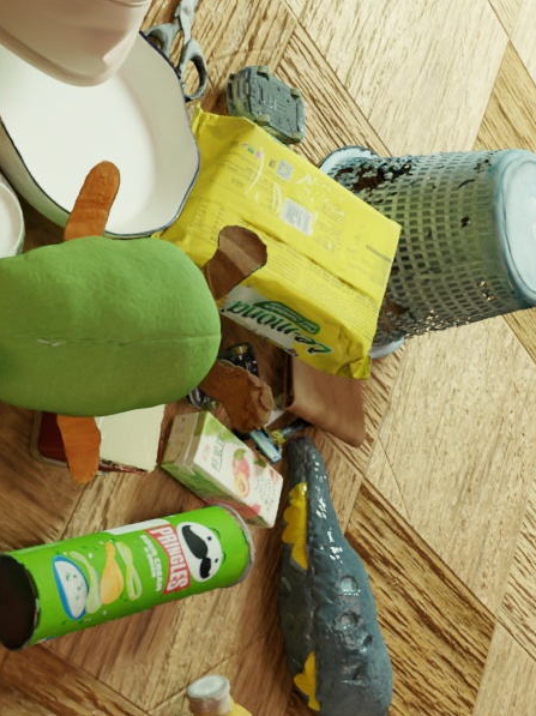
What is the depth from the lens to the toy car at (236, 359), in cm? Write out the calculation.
Opposite edges: (186, 402), (254, 352)
True span parallel to the image plane ≈ 7.4 cm
Apparent span = √((254 − 186)² + (402 − 352)²) = 84 px
Focal length ≈ 1100 px
Depth = focal length × true span ÷ apparent span = 1100 × 7.4 ÷ 84 = 96.9 cm
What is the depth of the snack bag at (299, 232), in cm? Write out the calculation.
Opposite edges: (198, 108), (365, 378)
True span parallel to the image plane ≈ 27.6 cm
Apparent span = √((365 − 198)² + (378 − 108)²) = 317 px
Depth = focal length × true span ÷ apparent span = 1100 × 27.6 ÷ 317 = 95.8 cm
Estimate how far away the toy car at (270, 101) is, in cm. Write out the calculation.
Opposite edges: (227, 82), (305, 124)
True span parallel to the image plane ≈ 8.4 cm
Apparent span = √((305 − 227)² + (124 − 82)²) = 89 px
Depth = focal length × true span ÷ apparent span = 1100 × 8.4 ÷ 89 = 103.8 cm
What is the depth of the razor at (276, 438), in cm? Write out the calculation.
Opposite edges: (305, 420), (268, 462)
True span parallel to the image plane ≈ 5.1 cm
Apparent span = √((305 − 268)² + (462 − 420)²) = 56 px
Depth = focal length × true span ÷ apparent span = 1100 × 5.1 ÷ 56 = 100.2 cm
